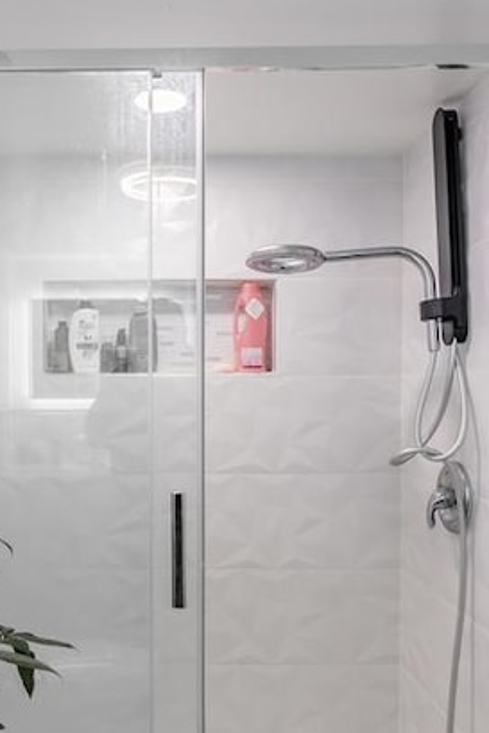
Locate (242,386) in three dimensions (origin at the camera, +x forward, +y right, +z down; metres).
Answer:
(2.58, -0.02, 0.07)

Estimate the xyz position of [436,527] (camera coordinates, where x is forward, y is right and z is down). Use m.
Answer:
(2.34, 0.53, 0.46)

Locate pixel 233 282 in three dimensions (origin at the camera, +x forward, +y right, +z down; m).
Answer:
(2.58, -0.04, -0.26)

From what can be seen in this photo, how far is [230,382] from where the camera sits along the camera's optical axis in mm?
2574

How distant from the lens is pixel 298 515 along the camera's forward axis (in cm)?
259

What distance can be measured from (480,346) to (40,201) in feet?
3.62

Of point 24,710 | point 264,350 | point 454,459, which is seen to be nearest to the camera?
point 24,710

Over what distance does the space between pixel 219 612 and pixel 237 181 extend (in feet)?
4.46

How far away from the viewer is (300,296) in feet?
8.52

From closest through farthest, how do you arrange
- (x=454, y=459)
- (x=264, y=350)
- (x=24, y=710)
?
(x=24, y=710)
(x=454, y=459)
(x=264, y=350)

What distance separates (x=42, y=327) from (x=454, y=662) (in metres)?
1.34

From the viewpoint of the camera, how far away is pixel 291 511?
258cm

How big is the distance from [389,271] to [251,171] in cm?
53

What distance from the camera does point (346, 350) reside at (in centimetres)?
261

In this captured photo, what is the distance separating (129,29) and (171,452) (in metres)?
0.90

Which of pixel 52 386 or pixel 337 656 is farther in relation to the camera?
pixel 337 656

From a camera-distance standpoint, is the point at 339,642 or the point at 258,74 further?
the point at 339,642

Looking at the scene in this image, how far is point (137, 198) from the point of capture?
5.41ft

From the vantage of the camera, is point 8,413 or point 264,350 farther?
point 264,350

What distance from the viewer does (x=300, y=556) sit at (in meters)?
2.58

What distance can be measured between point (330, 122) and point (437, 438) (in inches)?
36.2

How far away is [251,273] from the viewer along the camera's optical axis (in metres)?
2.57

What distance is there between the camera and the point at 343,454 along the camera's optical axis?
2599mm
